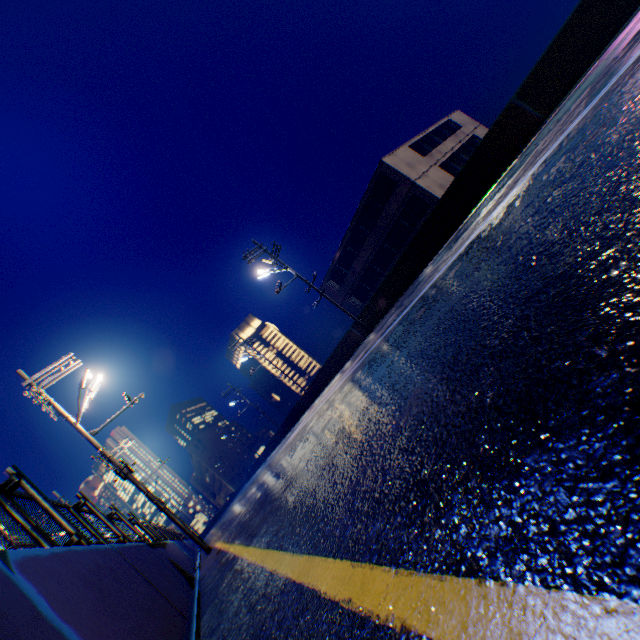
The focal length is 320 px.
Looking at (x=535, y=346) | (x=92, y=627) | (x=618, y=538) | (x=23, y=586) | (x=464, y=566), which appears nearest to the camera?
(x=618, y=538)

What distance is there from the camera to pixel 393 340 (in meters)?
5.69

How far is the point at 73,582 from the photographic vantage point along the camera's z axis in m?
2.13

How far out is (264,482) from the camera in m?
10.9

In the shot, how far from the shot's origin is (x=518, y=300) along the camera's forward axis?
1.66 meters

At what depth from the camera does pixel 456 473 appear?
107 centimetres

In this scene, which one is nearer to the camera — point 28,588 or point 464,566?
point 464,566

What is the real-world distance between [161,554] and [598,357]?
8424mm

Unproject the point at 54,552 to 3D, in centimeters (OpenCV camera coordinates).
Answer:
(-191, 167, 230)

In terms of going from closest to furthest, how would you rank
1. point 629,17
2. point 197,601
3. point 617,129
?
point 617,129
point 197,601
point 629,17

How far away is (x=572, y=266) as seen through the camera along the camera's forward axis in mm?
1373

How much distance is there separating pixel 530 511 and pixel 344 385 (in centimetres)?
832

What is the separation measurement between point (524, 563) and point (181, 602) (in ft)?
17.6

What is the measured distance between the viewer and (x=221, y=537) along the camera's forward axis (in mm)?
11016

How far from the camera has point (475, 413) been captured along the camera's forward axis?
124 centimetres

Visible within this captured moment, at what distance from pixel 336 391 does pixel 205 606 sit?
270 inches

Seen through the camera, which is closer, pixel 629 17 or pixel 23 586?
pixel 23 586

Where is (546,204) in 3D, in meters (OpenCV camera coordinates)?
(1.81, -0.92, 2.56)

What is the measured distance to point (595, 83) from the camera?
213 inches

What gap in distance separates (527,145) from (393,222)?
16.0 m

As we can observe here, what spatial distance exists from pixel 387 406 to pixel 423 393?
26.5 inches

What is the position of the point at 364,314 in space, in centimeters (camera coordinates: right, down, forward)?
(276, -34, 1981)

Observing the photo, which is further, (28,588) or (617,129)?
(617,129)
